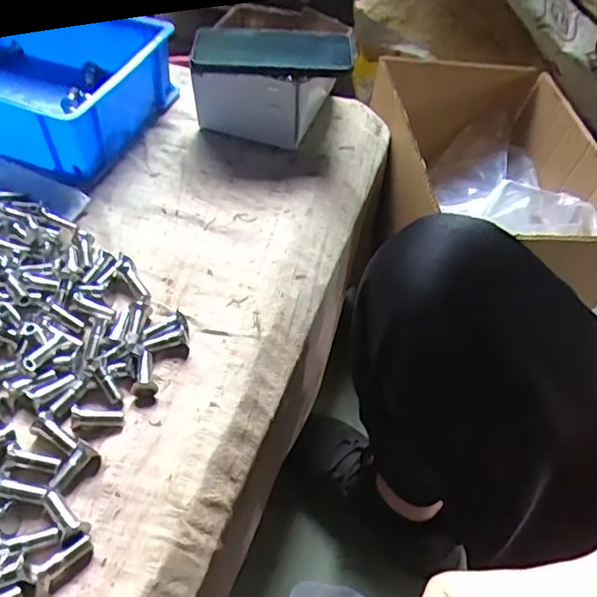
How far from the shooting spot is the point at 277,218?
1.834ft

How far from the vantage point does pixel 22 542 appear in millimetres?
357

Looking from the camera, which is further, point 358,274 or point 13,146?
point 358,274

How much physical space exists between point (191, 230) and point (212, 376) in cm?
16.8

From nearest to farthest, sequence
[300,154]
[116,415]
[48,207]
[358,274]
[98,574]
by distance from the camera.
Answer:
[98,574] → [116,415] → [48,207] → [300,154] → [358,274]

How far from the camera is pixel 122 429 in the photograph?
410mm

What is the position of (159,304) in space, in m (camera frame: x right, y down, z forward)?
(-0.119, 0.005, 0.488)

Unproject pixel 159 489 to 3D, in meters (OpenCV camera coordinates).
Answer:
(-0.093, 0.128, 0.384)

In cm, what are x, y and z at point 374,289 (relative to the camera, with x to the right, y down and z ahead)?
(5.0, -0.6, 37.2)

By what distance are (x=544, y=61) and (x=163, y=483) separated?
86.5 centimetres

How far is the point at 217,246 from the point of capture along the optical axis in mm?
536

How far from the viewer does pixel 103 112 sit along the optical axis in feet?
1.850

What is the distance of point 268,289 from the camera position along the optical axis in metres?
0.500

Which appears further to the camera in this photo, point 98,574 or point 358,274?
point 358,274

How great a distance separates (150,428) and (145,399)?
2.8 centimetres

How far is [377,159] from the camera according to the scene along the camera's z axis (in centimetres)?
67.5

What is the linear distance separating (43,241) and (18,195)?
69mm

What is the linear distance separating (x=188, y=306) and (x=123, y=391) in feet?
0.305

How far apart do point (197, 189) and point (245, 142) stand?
0.308 feet

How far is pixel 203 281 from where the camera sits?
50.5cm

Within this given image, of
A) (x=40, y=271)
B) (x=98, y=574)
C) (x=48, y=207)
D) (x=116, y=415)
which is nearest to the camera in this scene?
(x=98, y=574)

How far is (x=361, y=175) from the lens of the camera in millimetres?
635
